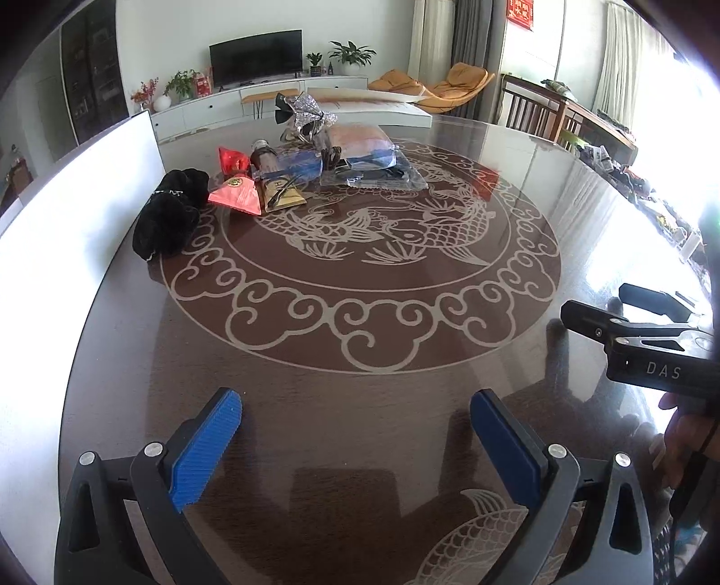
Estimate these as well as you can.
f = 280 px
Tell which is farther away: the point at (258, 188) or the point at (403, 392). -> the point at (258, 188)
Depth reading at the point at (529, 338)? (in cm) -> about 13.9 centimetres
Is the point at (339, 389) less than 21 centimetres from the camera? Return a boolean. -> true
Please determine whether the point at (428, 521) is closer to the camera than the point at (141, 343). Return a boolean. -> true
